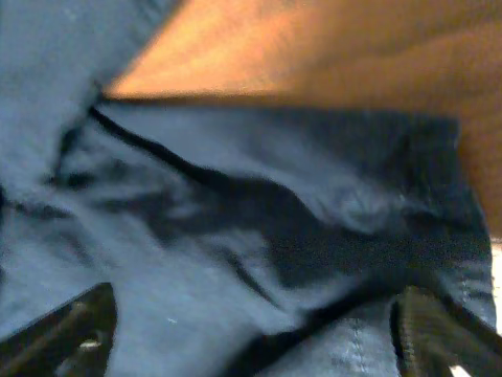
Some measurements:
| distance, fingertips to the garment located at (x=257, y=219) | 59 mm |
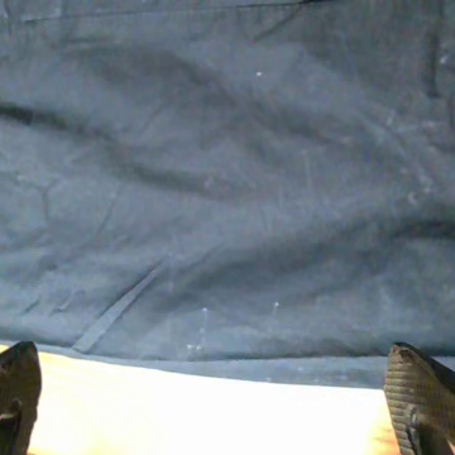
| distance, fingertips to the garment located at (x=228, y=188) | 158 mm |
